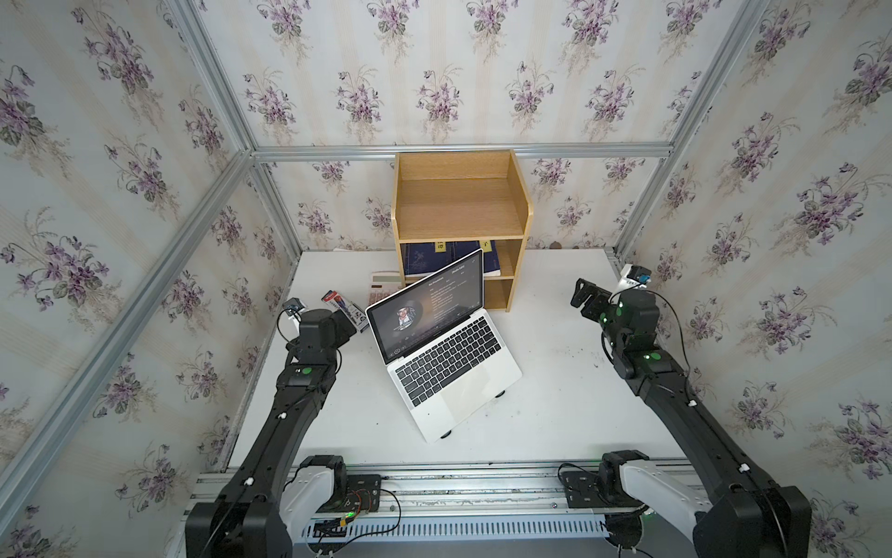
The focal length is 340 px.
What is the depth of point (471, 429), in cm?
83.9
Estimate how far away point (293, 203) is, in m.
1.119
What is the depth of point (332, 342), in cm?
64.7
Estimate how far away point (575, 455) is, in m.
0.792
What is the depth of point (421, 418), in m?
0.818
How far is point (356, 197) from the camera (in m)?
1.113
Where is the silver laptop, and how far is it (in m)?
(436, 336), 0.864 m
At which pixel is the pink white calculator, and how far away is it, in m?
(382, 283), 1.098 m
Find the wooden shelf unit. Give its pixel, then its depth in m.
(482, 197), 0.915 m
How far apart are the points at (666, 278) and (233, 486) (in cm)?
116.4
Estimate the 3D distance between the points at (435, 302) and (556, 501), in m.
0.509
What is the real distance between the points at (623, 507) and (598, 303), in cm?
44.2
